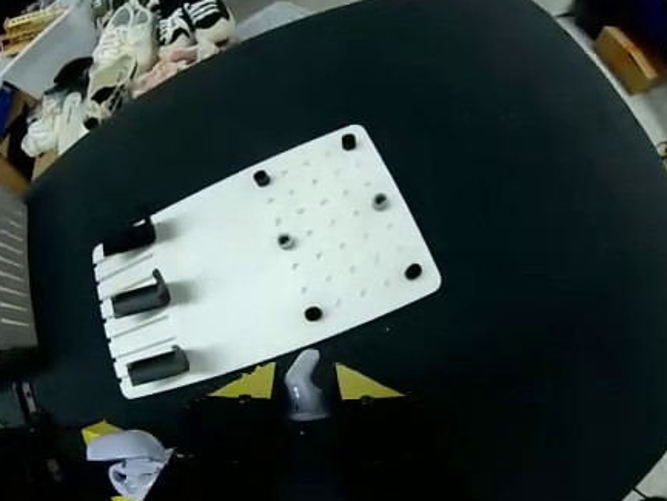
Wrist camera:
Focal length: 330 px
- estimated depth of the stands seen at 142,296: 23.2 cm
- pixel 31,167 z distance from camera: 100.2 cm
- est. distance the stands seen at 142,296 to pixel 114,396: 12.3 cm
- distance pixel 119,410 to pixel 418,230: 32.6 cm
- depth to pixel 130,440: 11.1 cm
- pixel 114,396 depth from viewpoint: 24.4 cm
- pixel 404,30 depth: 31.2 cm
- pixel 119,410 depth value: 24.0 cm
